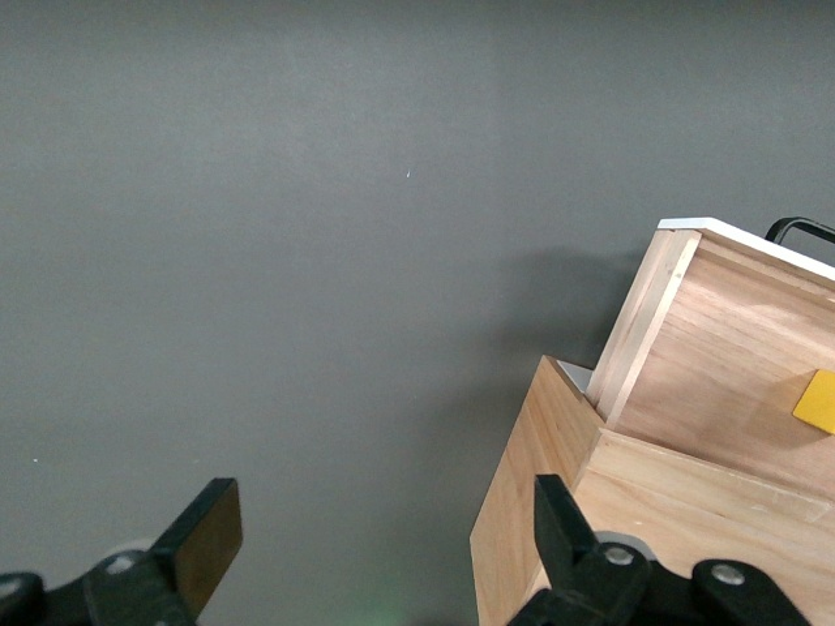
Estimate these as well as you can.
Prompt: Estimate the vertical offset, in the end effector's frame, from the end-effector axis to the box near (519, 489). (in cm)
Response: Down by 14.2 centimeters

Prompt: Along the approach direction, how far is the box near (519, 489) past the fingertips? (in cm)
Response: 33.8 centimeters

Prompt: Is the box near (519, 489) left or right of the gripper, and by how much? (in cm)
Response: Right by 11.0 centimeters

